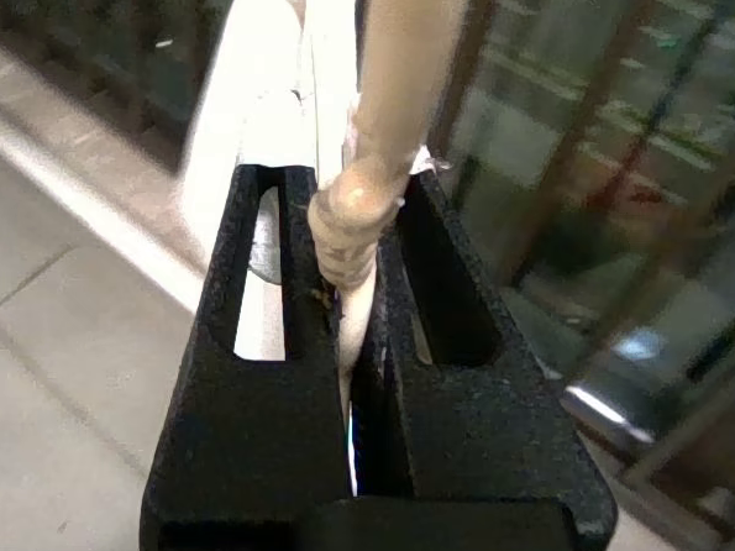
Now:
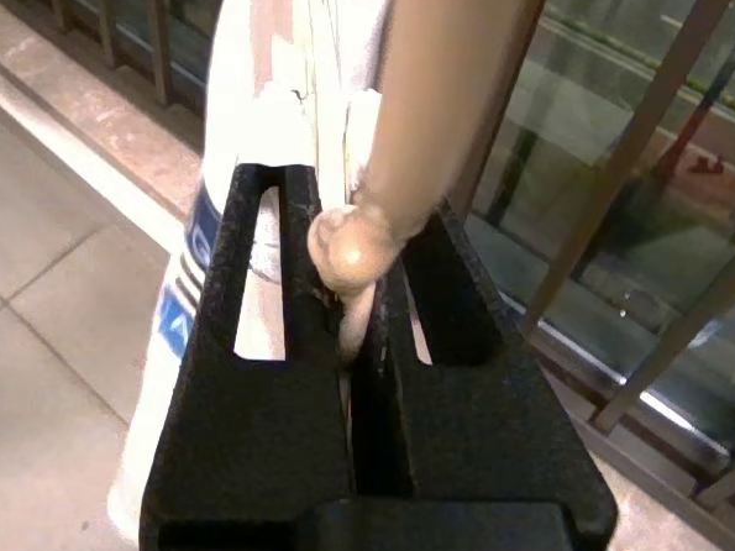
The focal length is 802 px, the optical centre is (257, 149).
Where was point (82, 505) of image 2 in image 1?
[60, 509]
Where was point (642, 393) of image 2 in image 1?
[573, 387]
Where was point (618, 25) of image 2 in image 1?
[556, 57]
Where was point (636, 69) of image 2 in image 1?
[572, 97]
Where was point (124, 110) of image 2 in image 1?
[99, 134]
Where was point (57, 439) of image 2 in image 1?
[35, 446]
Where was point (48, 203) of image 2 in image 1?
[25, 222]
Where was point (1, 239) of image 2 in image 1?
out of view
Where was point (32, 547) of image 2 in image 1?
[12, 550]
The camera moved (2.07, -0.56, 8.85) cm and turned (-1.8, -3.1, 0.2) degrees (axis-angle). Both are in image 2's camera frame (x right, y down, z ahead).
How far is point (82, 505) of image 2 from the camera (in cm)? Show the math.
In image 1: (60, 509)
Lens distortion: small
Without the rotation = (60, 509) rotated by (1.8, 3.1, -0.2) degrees = (109, 476)
Shift in y = 476 - 505 = -29 px
Pixels from centre = 476 - 149 = 327 px
Depth = (focal length · move down - pixels from centre · move ahead) / shift = (802 · (-0.56) - 327 · 8.85) / (-29) = (-449.12 - 2893.95) / (-29) = -3343.07 / (-29) = 115.3 cm
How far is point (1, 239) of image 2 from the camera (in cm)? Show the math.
In image 1: out of view, so can't triangulate
Depth by eye ≈ 142.2 cm
